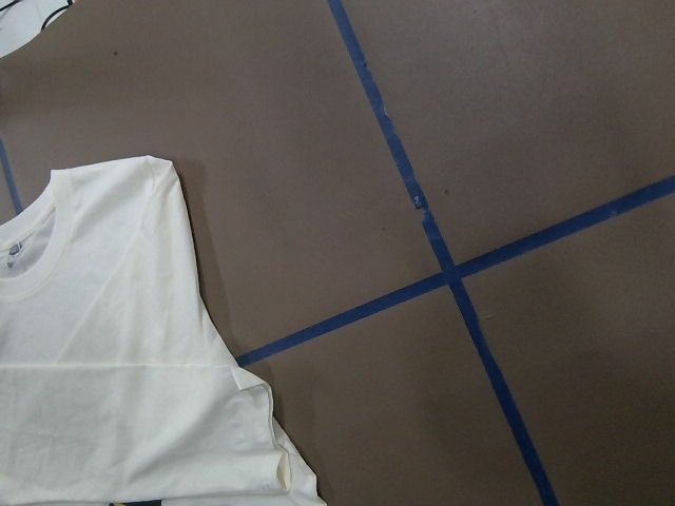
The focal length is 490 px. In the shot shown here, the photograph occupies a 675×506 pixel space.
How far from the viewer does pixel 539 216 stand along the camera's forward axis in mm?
333

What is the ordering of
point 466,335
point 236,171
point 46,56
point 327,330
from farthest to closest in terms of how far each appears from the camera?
point 46,56, point 236,171, point 327,330, point 466,335

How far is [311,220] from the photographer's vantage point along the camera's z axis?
39.6 centimetres

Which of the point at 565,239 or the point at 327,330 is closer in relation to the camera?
the point at 565,239

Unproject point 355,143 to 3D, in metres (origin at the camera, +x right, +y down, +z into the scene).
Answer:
(0.013, -0.084, 0.382)

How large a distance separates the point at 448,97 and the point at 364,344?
7.68 inches

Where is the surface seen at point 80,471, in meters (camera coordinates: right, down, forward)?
(-0.257, 0.219, 0.483)

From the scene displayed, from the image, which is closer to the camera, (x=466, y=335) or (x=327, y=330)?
(x=466, y=335)

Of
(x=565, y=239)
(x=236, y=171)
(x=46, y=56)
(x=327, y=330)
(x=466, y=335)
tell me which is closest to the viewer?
(x=565, y=239)

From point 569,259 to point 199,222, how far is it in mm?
302

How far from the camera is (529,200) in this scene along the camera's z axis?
33.5 centimetres

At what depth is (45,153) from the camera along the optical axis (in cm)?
51.1

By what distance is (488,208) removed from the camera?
345 millimetres

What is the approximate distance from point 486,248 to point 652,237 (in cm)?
10.1

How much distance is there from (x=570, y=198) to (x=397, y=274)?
0.130 metres

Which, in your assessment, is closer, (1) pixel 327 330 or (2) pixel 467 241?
(2) pixel 467 241

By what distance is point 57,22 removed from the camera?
50.7 centimetres

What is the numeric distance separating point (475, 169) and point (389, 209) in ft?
0.224

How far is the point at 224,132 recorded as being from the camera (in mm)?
429

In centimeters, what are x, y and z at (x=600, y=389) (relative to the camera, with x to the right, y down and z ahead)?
(17.1, 9.0, 31.7)

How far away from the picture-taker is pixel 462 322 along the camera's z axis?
1.150 ft

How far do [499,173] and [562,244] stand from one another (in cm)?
6.4

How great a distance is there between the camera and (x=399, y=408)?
36.7 centimetres
